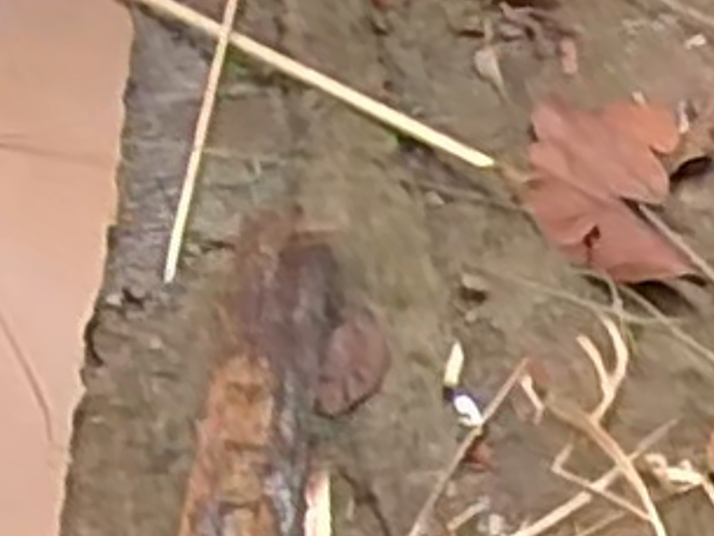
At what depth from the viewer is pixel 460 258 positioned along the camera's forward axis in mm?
944

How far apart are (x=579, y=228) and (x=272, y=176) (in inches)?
8.14

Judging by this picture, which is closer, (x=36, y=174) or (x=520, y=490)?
(x=520, y=490)

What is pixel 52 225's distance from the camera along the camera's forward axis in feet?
2.992

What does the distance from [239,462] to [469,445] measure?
5.57 inches

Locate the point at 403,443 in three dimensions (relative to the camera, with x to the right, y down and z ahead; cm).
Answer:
(2.7, 10.0, 86.0)

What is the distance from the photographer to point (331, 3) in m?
1.098

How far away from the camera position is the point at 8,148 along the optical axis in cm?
92.7

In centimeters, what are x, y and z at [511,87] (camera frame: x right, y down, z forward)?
(11.0, -12.8, 105.0)

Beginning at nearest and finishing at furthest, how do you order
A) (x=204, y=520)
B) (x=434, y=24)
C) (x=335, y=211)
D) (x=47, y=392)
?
1. (x=204, y=520)
2. (x=47, y=392)
3. (x=335, y=211)
4. (x=434, y=24)

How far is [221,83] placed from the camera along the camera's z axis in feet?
3.429

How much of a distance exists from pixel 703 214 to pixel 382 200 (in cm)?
21.9

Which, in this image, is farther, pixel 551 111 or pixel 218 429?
pixel 551 111

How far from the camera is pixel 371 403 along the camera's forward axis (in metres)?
0.877

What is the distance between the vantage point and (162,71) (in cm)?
105.3

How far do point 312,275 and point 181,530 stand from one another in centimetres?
17.8

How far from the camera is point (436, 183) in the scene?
38.84 inches

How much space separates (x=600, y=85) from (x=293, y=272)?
1.055 feet

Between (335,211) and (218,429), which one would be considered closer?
(218,429)

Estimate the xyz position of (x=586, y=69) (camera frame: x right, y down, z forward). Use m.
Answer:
(0.168, -0.145, 1.080)

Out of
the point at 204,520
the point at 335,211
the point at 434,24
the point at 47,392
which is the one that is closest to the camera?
the point at 204,520

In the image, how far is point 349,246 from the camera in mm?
934

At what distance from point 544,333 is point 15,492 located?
1.068 ft
